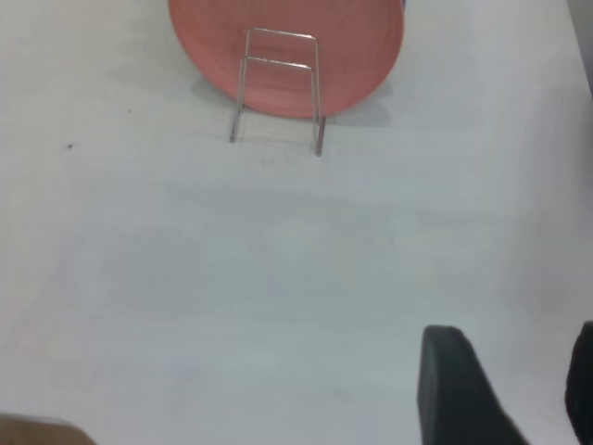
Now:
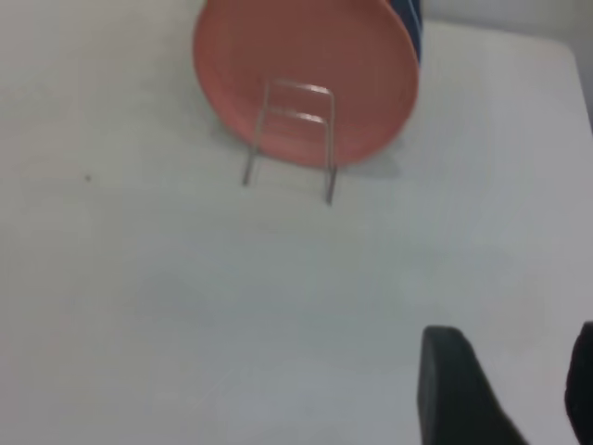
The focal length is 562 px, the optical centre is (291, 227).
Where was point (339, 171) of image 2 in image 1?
[328, 123]
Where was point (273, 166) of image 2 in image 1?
[259, 121]
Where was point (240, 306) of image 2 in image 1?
[233, 264]
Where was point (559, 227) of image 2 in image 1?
[554, 166]
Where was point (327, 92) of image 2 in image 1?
[310, 37]
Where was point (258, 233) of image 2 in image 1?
[248, 190]
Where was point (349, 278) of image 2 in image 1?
[343, 230]
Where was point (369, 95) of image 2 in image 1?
[354, 39]
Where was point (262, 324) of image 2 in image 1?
[257, 280]
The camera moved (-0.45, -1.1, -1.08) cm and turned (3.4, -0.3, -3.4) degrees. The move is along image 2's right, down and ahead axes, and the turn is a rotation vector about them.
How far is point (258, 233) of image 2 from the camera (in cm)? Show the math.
In image 1: (248, 190)
Lens distortion: small
Corrected for the turn = (248, 190) rotated by (-3.4, 0.3, 3.4) degrees = (252, 221)
Parallax in y = 221 - 233 = -12 px
Pixels from centre = 221 - 227 = -6 px
Depth = (focal length × move down - pixels from centre × move ahead) / parallax = (562 × (-1.1) - (-6) × (-1.08)) / (-12) = (-618.2 - 6.48) / (-12) = -624.68 / (-12) = 52.1 cm
